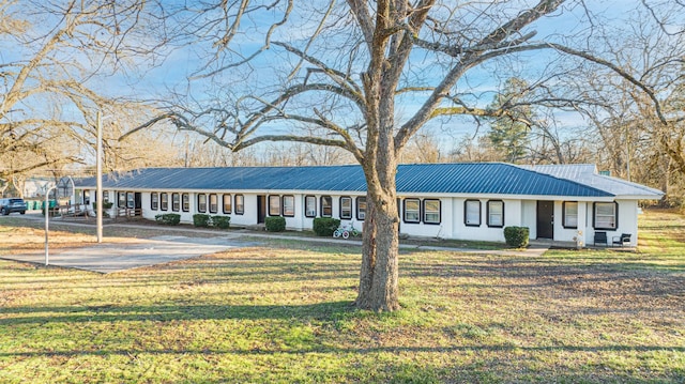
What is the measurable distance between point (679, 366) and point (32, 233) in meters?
27.3

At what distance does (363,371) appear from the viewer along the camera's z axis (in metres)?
5.15

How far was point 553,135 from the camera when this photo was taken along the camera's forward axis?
7543 millimetres

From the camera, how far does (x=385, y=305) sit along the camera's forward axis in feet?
24.1

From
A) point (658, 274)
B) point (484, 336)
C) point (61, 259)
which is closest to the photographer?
point (484, 336)

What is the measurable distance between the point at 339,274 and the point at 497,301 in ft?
14.4

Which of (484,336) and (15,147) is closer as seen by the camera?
(484,336)

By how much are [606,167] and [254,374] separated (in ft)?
131

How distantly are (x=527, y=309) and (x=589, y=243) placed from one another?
11.7m

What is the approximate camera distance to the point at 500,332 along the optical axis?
263 inches

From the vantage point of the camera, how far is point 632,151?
91.8 feet

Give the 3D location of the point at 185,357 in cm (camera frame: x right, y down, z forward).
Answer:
(-220, 233, 559)

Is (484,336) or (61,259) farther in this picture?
(61,259)

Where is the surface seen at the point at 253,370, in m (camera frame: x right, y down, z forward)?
(-1.16, 2.31, 5.16)

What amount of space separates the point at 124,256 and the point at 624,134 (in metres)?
25.5

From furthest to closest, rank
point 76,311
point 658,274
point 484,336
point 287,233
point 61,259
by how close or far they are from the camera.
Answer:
point 287,233, point 61,259, point 658,274, point 76,311, point 484,336

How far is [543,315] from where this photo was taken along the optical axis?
7703 millimetres

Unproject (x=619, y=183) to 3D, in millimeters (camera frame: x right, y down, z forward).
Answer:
(12497, -387, 18016)

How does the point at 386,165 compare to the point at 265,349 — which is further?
the point at 386,165

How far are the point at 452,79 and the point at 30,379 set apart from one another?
754cm

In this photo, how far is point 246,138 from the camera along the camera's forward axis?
23.1ft

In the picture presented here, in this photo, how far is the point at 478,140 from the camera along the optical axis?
129ft

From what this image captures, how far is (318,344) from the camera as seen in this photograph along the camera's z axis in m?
6.06
